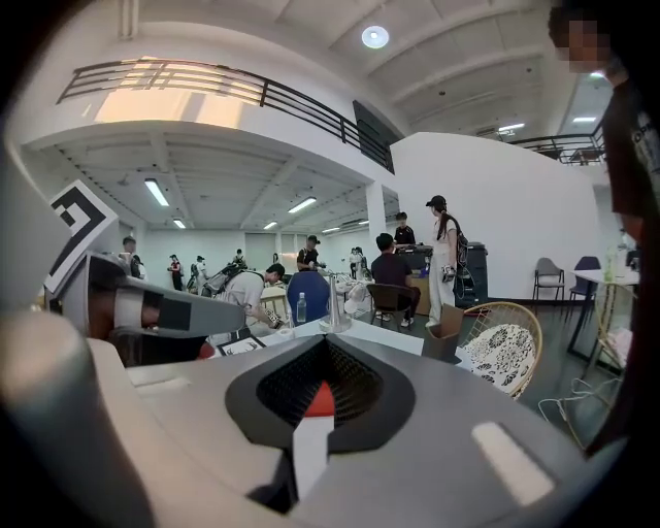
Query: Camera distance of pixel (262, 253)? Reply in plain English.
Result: Relative to the camera, pixel (262, 253) sits at a depth of 486.2 cm.
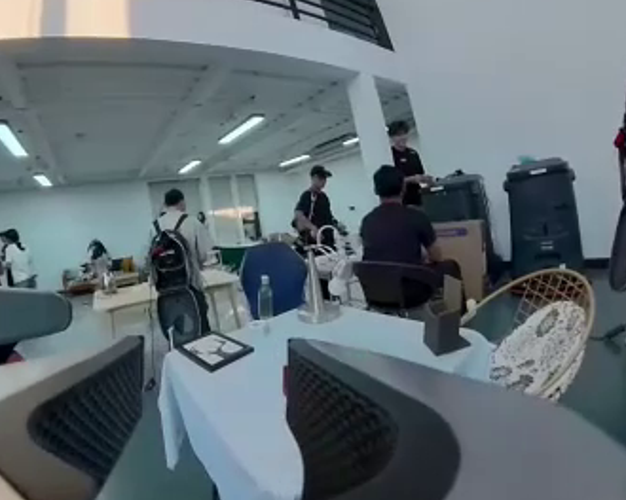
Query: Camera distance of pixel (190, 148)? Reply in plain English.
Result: Relative to the camera, pixel (190, 148) sits at a depth of 447.2 cm.
